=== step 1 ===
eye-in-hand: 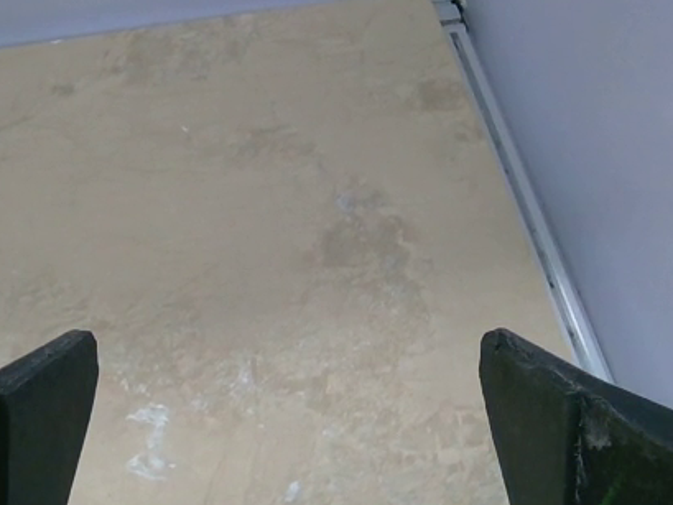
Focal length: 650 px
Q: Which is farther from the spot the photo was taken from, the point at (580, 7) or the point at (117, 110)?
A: The point at (117, 110).
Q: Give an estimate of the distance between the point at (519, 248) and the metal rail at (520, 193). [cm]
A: 6.2 cm.
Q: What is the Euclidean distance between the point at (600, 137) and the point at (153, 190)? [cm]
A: 38.9 cm.
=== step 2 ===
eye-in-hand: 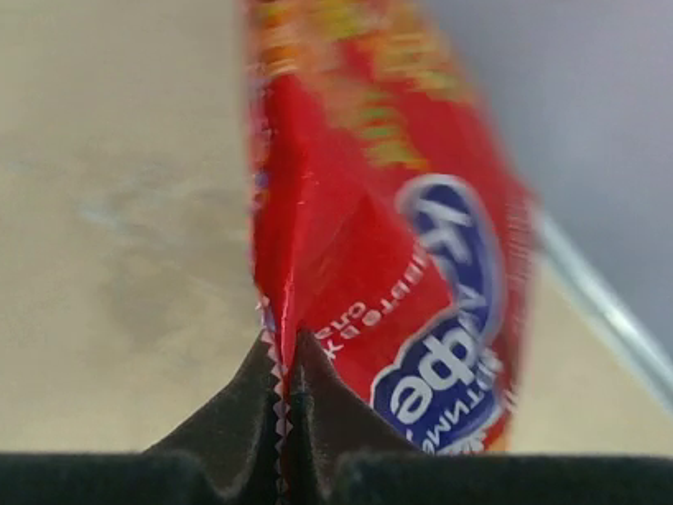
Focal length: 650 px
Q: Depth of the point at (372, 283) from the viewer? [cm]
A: 15.6 cm.
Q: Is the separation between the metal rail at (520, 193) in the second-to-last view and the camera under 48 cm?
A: Nope.
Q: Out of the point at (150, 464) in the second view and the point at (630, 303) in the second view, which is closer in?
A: The point at (150, 464) in the second view.
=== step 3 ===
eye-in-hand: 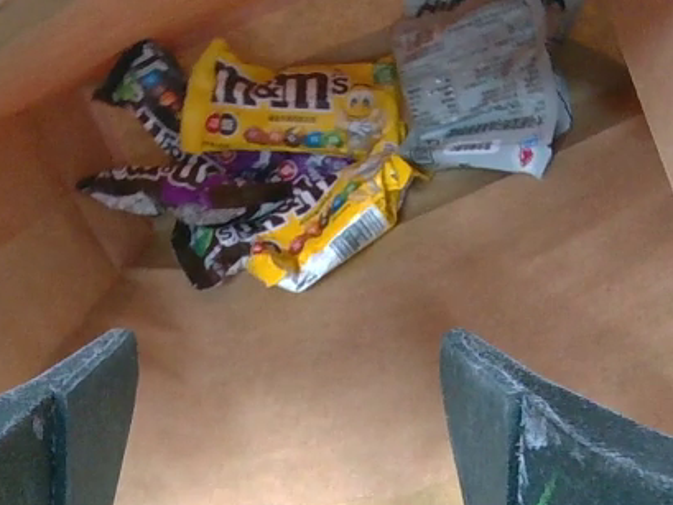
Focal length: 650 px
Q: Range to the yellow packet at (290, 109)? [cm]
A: 36.0 cm.
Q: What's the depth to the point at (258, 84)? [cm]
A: 36.3 cm.
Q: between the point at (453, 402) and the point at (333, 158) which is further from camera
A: The point at (333, 158).
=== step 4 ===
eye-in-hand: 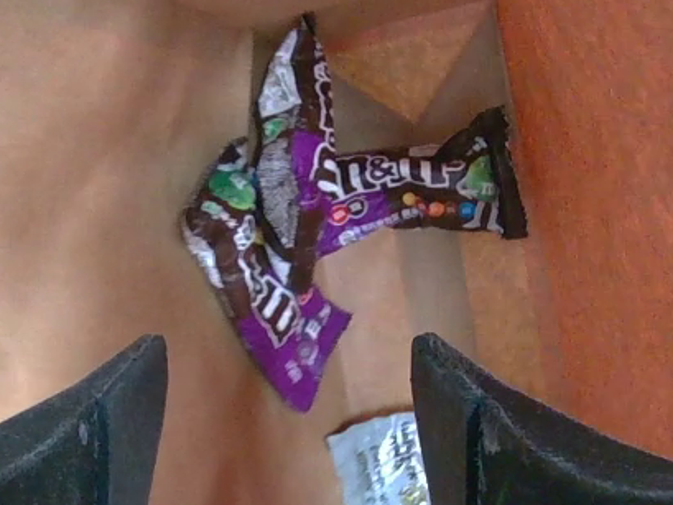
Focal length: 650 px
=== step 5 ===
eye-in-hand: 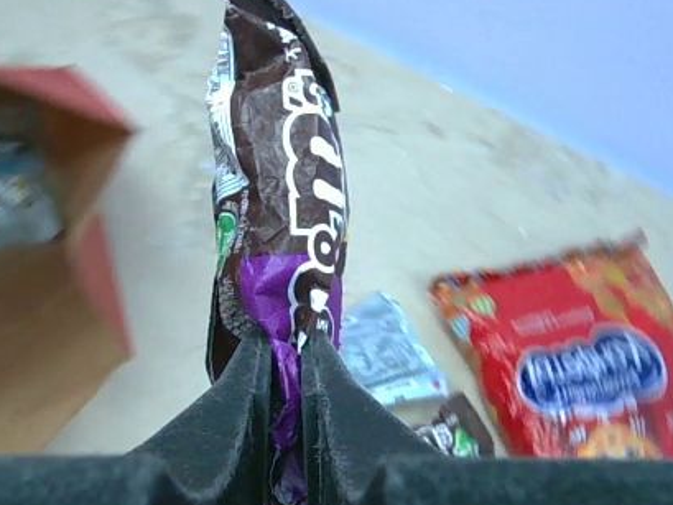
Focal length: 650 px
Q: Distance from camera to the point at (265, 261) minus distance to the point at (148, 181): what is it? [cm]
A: -39.5 cm.
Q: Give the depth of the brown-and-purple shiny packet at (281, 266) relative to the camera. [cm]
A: 14.0 cm.
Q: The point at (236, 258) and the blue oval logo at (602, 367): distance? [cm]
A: 42.7 cm.
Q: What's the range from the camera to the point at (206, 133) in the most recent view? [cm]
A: 58.0 cm.
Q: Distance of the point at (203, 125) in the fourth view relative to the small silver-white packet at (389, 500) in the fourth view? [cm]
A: 21.0 cm.
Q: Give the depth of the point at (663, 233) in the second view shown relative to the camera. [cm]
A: 32.6 cm.
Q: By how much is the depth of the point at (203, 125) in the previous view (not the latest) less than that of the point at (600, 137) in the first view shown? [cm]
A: 24.9 cm.
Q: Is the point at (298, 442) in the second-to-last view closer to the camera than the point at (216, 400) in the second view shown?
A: Nope.
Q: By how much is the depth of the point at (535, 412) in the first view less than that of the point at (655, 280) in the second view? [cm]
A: 23.3 cm.
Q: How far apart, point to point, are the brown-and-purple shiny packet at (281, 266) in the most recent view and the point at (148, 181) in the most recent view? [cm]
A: 42.6 cm.
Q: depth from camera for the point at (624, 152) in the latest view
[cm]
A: 71.2 cm.
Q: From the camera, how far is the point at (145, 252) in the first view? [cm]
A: 56.2 cm.
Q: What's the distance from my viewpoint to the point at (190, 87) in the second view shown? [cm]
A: 31.6 cm.
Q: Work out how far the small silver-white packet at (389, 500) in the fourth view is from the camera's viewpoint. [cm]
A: 33.2 cm.
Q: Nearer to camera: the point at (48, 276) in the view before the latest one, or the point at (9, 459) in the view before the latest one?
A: The point at (9, 459) in the view before the latest one.
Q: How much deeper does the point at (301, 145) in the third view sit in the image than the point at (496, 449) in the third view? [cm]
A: 25.4 cm.
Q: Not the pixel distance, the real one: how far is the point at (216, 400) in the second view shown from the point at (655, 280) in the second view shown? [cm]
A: 31.4 cm.
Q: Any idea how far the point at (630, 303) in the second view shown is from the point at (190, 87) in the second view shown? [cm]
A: 26.9 cm.
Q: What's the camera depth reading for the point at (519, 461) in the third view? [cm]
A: 10.0 cm.
